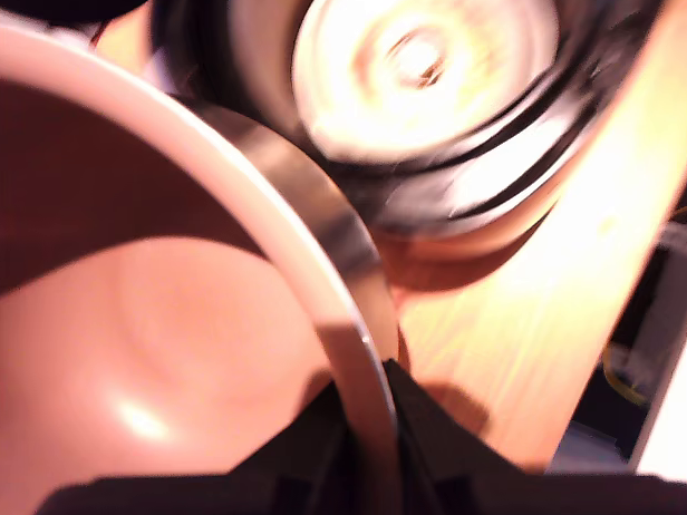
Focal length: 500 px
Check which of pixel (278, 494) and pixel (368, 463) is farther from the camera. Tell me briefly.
Farther: pixel (368, 463)
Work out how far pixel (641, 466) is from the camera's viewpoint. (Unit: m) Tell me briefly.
The camera is 0.326 m from pixel (641, 466).
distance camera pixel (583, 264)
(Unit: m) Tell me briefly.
It's about 0.357 m away.
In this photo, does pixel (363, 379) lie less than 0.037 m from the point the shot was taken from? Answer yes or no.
No
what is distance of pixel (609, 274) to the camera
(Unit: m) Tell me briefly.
I'd estimate 0.353 m.
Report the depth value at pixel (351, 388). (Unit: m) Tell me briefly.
About 0.094 m.
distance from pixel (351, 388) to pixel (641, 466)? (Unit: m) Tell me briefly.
The distance is about 0.322 m.
